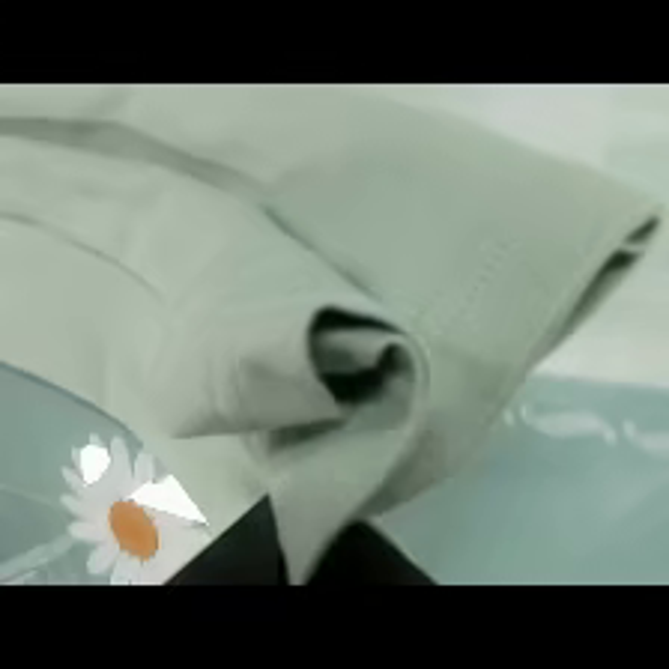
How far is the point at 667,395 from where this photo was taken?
23.3 cm

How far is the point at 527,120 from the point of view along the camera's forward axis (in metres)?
0.23

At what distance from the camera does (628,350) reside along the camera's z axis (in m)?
0.24

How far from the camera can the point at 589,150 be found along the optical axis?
22.3cm

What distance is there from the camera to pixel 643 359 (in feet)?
0.77
